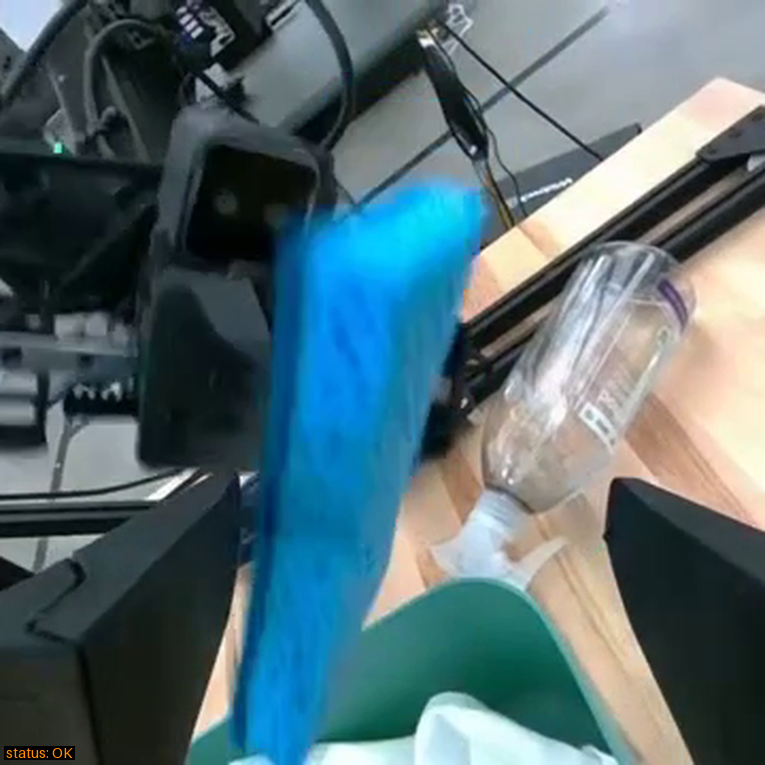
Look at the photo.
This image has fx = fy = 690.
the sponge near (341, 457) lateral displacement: left by 0.014 m
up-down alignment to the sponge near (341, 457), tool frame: up by 0.008 m
